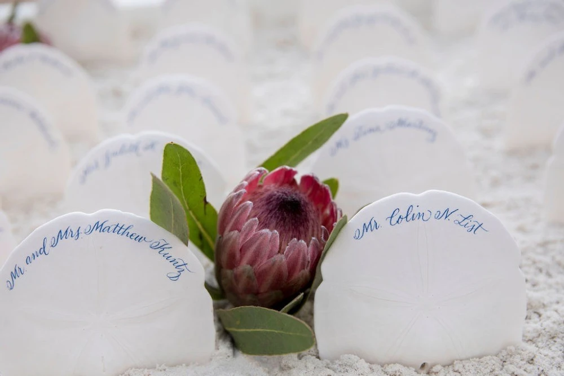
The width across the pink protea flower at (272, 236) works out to four centimetres.
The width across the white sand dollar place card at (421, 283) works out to eight centimetres.
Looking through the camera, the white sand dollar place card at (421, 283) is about forty centimetres away.
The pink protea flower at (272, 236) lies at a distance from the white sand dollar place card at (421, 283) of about six centimetres.
